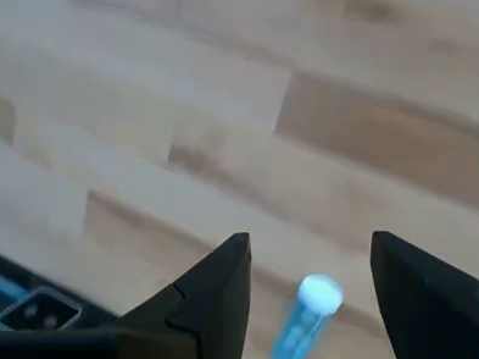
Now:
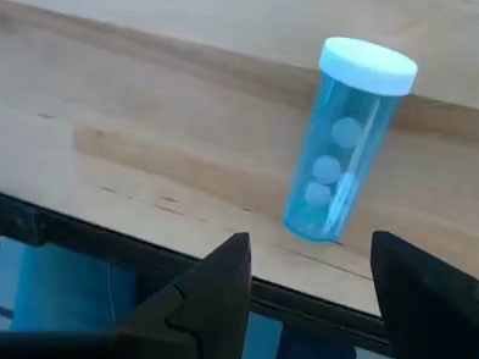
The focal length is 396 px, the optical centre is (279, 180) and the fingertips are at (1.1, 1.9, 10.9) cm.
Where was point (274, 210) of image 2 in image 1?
[266, 347]
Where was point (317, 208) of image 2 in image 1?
[288, 354]
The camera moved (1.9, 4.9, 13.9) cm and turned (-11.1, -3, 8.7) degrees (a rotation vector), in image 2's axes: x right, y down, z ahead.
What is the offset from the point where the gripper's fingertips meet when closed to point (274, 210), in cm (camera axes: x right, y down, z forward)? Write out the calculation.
Same point in image 1: (266, 347)
Lens distortion: small
Corrected for the turn = (266, 347) rotated by (11.1, 3, -8.7) degrees = (305, 261)
Disparity in y = 261 - 210 = 51 px
Pixels from centre = 261 - 180 = 81 px
Depth = (focal length × move down - pixels from centre × move ahead) / disparity = (396 × 4.9 - 81 × 13.9) / 51 = (1940.4 - 1125.9) / 51 = 814.5 / 51 = 16.0 cm
Right of the camera = (x - centre x) × depth / focal length = (274 - 279) × 16.0 / 396 = -0.2 cm
Down from the camera = (y - centre y) × depth / focal length = (210 - 180) × 16.0 / 396 = 1.2 cm
From the fingertips = (right, down, depth) - fingertips = (-0.2, 1.2, 16.0) - (1.1, 1.9, 10.9) = (-1.3, -0.7, 5.1) cm
Between the fingers? no
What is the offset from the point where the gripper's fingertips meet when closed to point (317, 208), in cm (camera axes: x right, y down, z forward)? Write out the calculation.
Same point in image 1: (288, 354)
Lens distortion: small
Corrected for the turn = (288, 354) rotated by (11.1, 3, -8.7) degrees = (327, 265)
Disparity in y = 265 - 208 = 57 px
Pixels from centre = 265 - 180 = 85 px
Depth = (focal length × move down - pixels from centre × move ahead) / disparity = (396 × 4.9 - 85 × 13.9) / 57 = (1940.4 - 1181.5) / 57 = 758.9 / 57 = 13.3 cm
Right of the camera = (x - centre x) × depth / focal length = (317 - 279) × 13.3 / 396 = 1.3 cm
Down from the camera = (y - centre y) × depth / focal length = (208 - 180) × 13.3 / 396 = 0.9 cm
From the fingertips = (right, down, depth) - fingertips = (1.3, 0.9, 13.3) - (1.1, 1.9, 10.9) = (0.2, -1.0, 2.4) cm
Between the fingers? no
